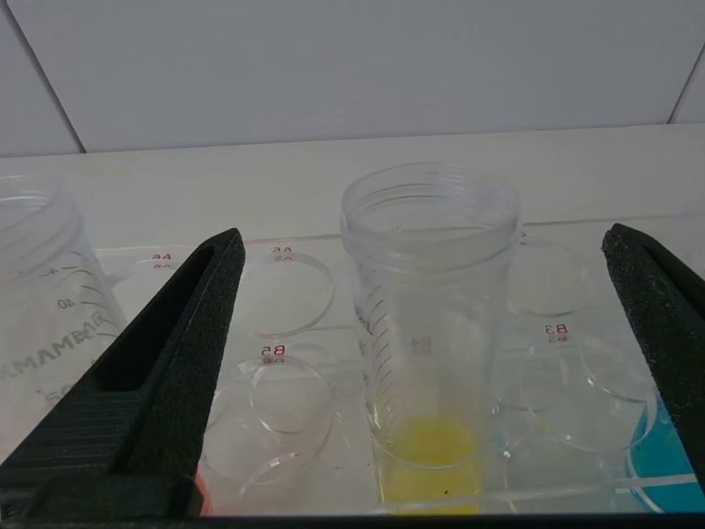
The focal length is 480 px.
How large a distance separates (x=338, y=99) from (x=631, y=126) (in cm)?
29.4

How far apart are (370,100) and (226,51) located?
13.2 cm

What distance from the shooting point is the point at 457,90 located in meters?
0.436

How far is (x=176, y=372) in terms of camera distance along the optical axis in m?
0.084

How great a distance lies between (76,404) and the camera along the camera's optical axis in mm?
75

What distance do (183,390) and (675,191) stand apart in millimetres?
438

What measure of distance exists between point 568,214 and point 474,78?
0.507 feet

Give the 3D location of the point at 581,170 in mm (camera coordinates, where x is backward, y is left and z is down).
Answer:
(-414, -209, -86)

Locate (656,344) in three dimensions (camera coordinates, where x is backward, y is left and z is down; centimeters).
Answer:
(-9.4, -6.4, 1.7)

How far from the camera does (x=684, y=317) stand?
8.5 cm

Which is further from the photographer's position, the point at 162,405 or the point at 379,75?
the point at 379,75

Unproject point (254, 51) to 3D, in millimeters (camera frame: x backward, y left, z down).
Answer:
(-413, 83, -183)

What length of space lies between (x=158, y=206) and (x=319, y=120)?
0.541 feet

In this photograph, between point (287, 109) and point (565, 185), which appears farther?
point (287, 109)

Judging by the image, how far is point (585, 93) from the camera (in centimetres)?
43.1

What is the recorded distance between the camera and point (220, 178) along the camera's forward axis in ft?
1.436

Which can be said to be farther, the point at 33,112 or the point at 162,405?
the point at 33,112

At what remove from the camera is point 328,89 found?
0.437 m

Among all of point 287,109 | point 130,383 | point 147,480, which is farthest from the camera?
point 287,109

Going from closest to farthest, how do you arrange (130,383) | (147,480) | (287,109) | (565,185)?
(147,480) < (130,383) < (565,185) < (287,109)

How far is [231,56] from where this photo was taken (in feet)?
1.366

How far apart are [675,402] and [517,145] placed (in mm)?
397

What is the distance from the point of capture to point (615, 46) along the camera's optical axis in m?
0.398
